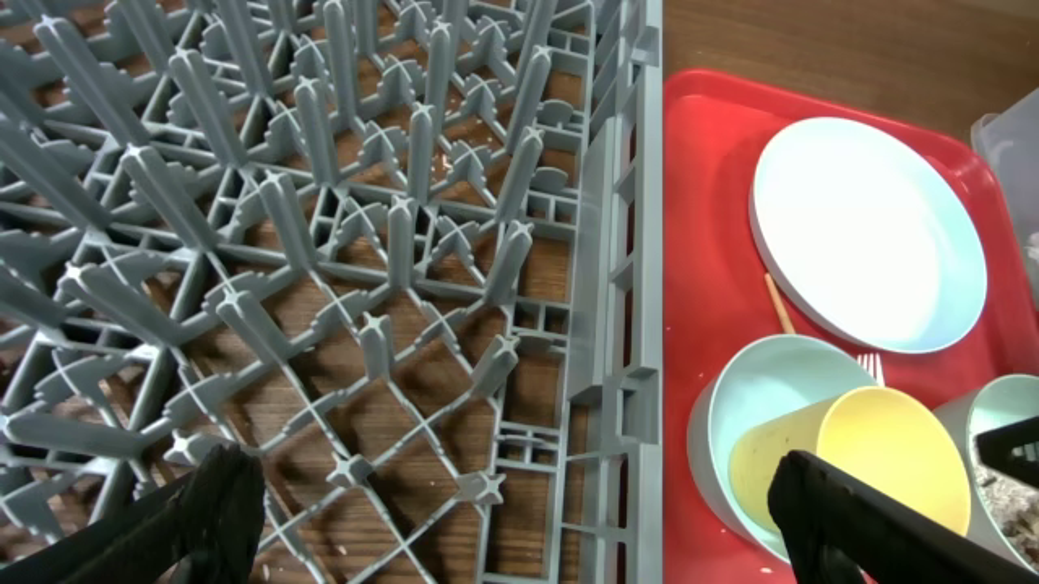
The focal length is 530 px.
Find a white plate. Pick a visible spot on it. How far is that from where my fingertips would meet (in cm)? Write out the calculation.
Where the fingertips would meet: at (515, 479), depth ≈ 9.5 cm
White plate: at (869, 236), depth ≈ 38.6 cm
Forward = object depth - fingertip depth = 38.6 - 9.5 = 29.1 cm
Right of the fingertips ≈ 25.9 cm
Down from the fingertips ≈ -7.6 cm
Straight-line distance = √(forward² + right² + down²) = √(29.1² + 25.9² + (-7.6)²) = 39.7 cm
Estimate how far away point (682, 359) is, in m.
0.32
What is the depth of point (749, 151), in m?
0.40
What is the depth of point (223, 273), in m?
0.27
